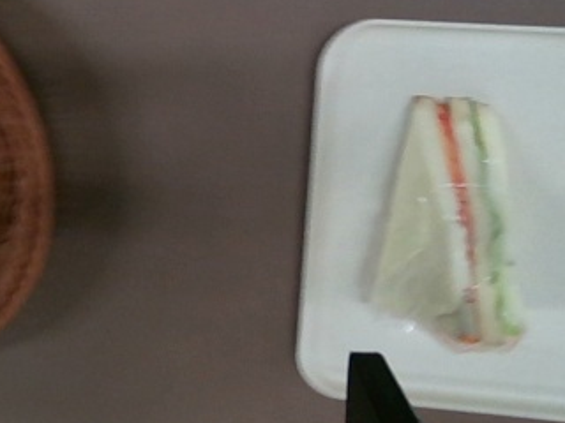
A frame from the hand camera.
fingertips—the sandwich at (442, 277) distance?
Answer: I'd put it at 30.5cm.
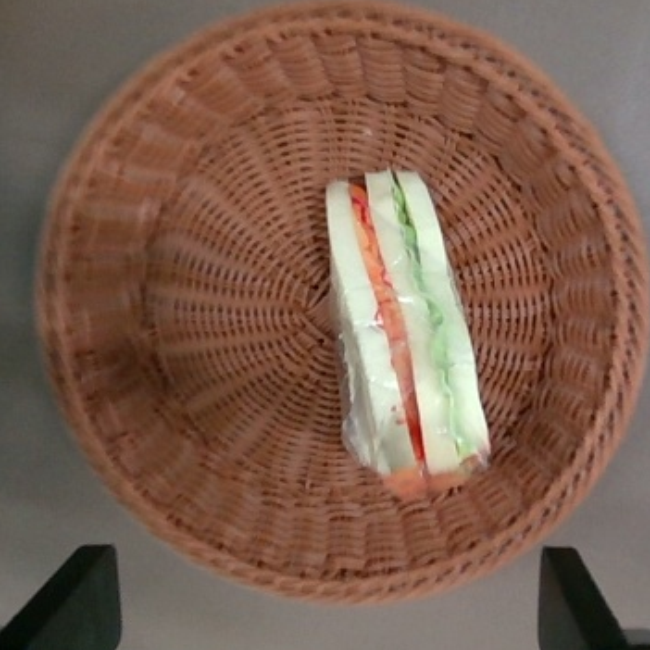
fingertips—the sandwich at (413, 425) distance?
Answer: I'd put it at 13.3cm.
